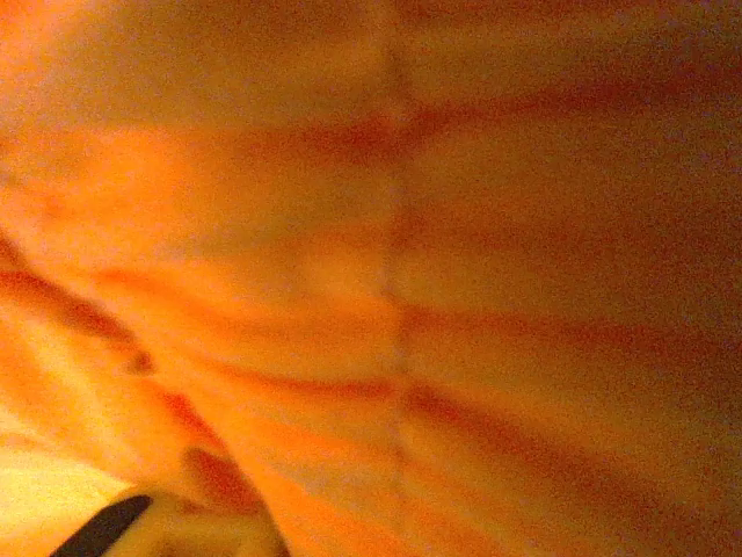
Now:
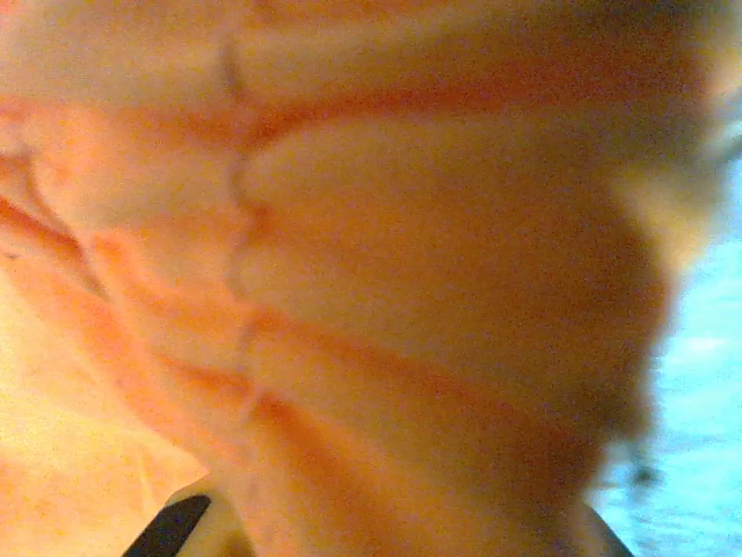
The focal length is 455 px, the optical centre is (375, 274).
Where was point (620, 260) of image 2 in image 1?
out of view
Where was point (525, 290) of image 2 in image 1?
out of view
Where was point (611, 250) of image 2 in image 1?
out of view
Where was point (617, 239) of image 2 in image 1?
out of view
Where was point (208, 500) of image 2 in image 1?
on the gripper
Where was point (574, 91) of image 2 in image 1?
out of view
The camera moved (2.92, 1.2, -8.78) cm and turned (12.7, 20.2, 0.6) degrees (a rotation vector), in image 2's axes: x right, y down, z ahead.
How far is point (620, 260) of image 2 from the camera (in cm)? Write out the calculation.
Match in image 1: out of view, so can't triangulate
Estimated depth ≈ 13.4 cm
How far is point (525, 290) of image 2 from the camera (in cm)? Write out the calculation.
Match in image 1: out of view, so can't triangulate
Estimated depth ≈ 13.6 cm
